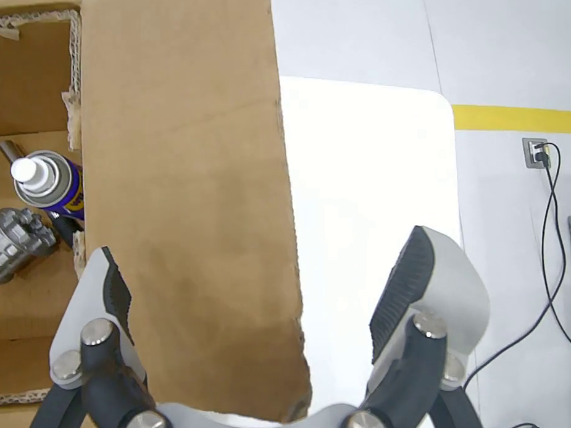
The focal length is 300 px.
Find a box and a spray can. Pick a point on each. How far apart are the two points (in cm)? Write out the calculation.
Box: at (173, 115), depth ≈ 14.0 cm
Spray can: at (47, 180), depth ≈ 19.9 cm
Gap in the image plane ≈ 11.0 cm
Depth gap = 19.9 - 14.0 = 5.9 cm
Total distance = √(gap in the image plane² + depth gap²) = √(11.0² + 5.9²) = 12.5 cm
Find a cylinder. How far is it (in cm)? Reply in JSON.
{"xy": [20, 237], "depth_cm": 25.7}
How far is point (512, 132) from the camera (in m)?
1.029
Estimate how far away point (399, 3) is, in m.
1.070
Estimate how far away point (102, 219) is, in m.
0.153
